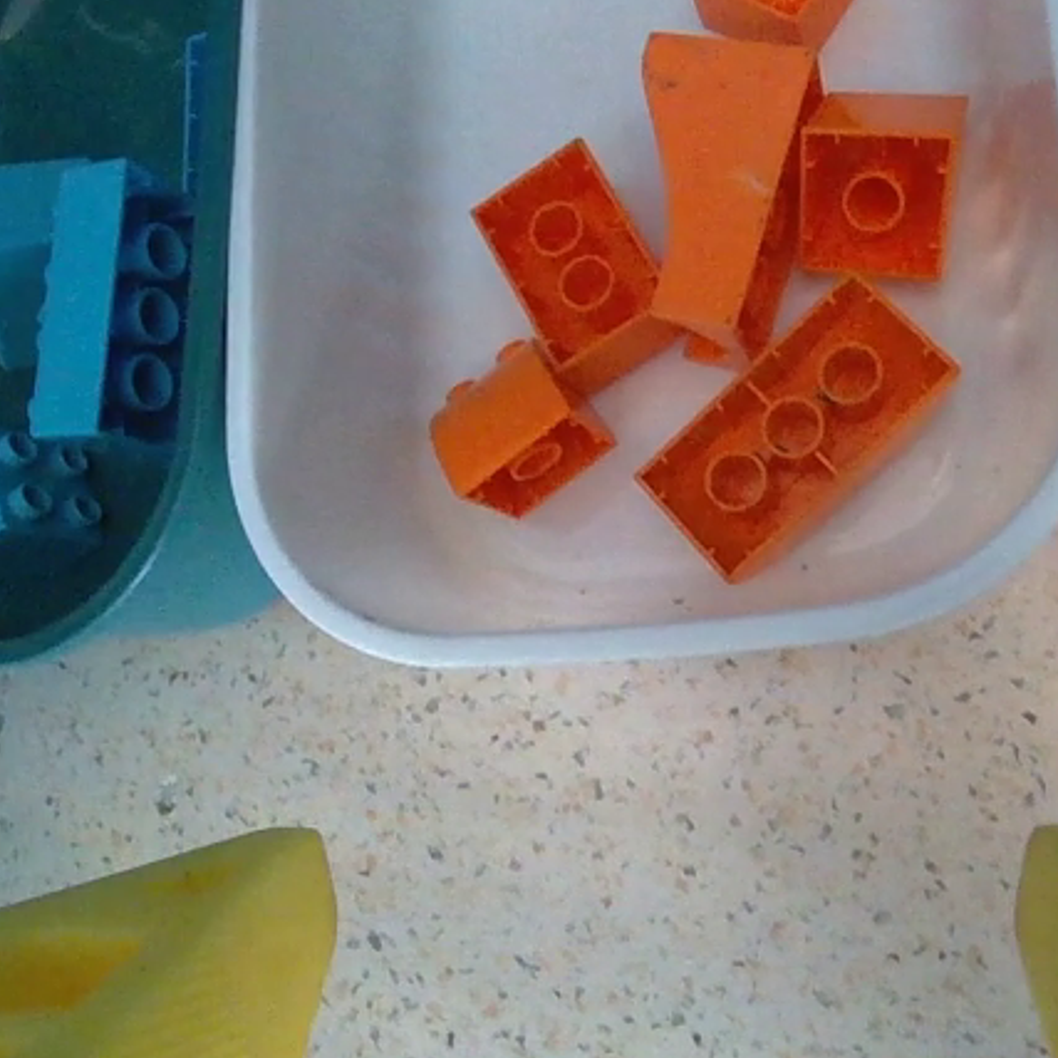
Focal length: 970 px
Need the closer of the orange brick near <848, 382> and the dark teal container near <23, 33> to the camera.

the orange brick

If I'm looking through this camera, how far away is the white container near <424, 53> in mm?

around 260 mm

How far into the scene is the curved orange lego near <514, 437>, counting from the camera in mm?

around 209 mm

